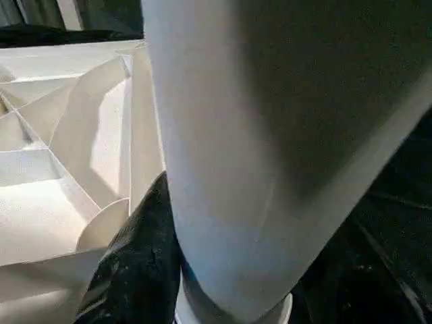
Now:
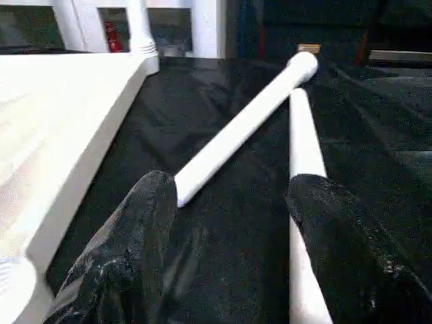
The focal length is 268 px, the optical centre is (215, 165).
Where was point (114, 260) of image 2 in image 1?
on the gripper
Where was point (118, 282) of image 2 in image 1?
on the gripper
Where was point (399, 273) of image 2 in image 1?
on the gripper
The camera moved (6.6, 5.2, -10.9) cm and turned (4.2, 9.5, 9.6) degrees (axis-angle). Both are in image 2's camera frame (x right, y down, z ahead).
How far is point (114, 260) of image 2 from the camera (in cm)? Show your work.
Same point in image 1: it moves with the camera, so can't triangulate
Depth by eye ≈ 5.8 cm
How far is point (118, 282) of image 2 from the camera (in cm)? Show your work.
Same point in image 1: it moves with the camera, so can't triangulate
Depth by eye ≈ 5.7 cm
